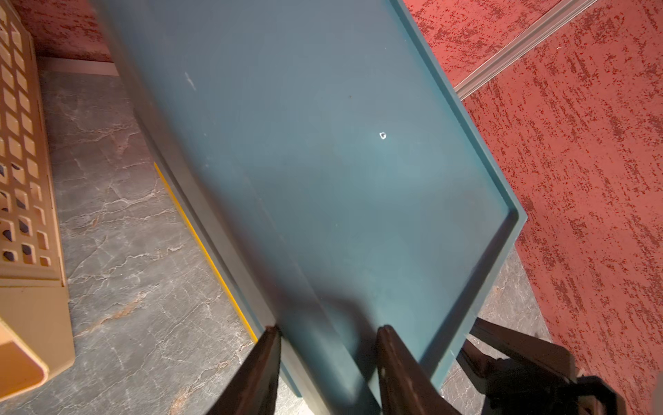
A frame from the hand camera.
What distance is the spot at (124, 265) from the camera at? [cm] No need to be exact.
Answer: 24
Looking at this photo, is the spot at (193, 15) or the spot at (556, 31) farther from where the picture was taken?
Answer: spot at (556, 31)
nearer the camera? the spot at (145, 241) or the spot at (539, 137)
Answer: spot at (145, 241)
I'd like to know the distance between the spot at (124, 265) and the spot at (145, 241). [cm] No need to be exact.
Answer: 3
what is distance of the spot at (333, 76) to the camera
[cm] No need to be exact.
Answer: 13
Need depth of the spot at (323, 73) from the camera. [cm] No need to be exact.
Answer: 12
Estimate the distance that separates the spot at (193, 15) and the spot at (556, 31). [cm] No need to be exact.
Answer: 74
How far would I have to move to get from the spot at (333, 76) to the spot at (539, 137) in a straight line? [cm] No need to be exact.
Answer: 67
